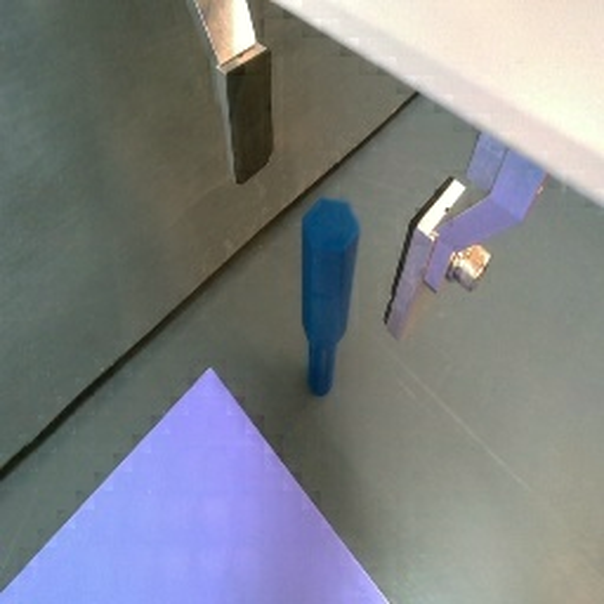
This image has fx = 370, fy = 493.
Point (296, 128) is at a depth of eleven inches.
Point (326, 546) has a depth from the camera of five inches.
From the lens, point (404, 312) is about five inches away.
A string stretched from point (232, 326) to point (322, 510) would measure four inches.
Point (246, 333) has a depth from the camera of nine inches.
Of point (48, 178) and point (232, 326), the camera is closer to point (48, 178).
